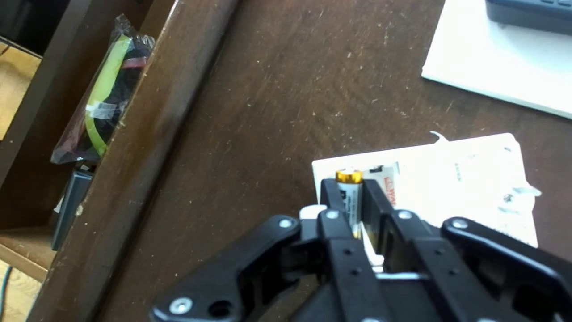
I'd like the distance from the camera to point column 443, row 90. About 0.230m.
What's the depth to point column 236, row 180? About 0.238m.
Which is nearer to us in this shot, point column 166, row 151 or the white remote at column 473, row 179? The white remote at column 473, row 179.
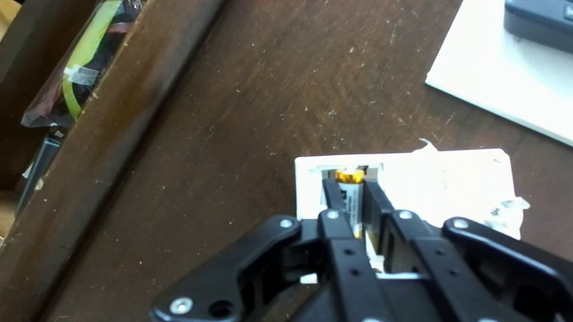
I'd like the distance from the camera to point column 155, row 253. About 0.222m.
What's the depth to the battery at column 353, row 201? About 0.164m.
Which is nearer to us in this shot, point column 421, row 268 or the white remote at column 412, row 179? Point column 421, row 268.
